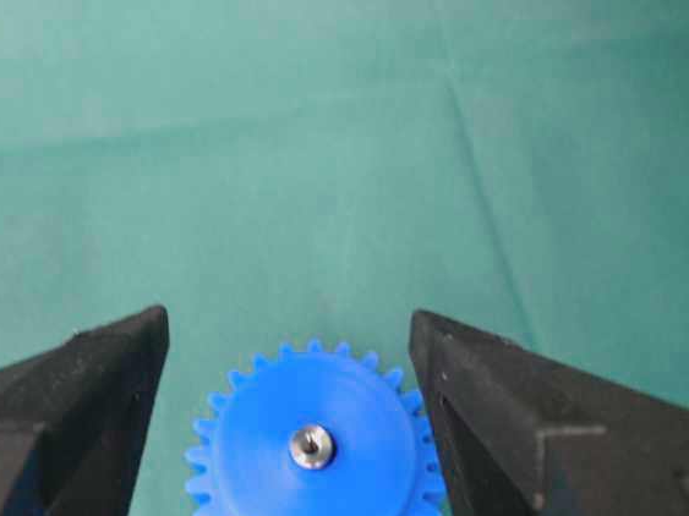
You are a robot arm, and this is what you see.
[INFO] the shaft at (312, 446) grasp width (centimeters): 1.2
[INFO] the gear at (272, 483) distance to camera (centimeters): 22.2
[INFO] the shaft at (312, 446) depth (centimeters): 22.3
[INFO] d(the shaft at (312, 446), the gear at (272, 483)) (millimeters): 15
